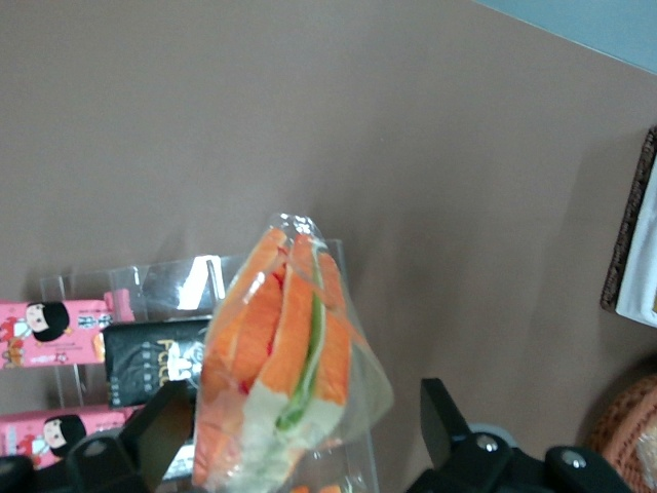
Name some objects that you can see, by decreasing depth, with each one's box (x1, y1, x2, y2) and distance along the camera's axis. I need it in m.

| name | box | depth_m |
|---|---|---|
| plastic-wrapped sandwich | [601, 127, 657, 327] | 0.379 |
| clear plastic container | [41, 239, 380, 493] | 0.366 |
| brown wicker basket | [587, 375, 657, 493] | 0.357 |
| pink tissue packet | [0, 290, 134, 369] | 0.294 |
| pink tissue packet | [0, 406, 133, 469] | 0.292 |
| black packet | [103, 318, 210, 408] | 0.248 |
| plastic-wrapped sandwich | [194, 215, 392, 493] | 0.127 |

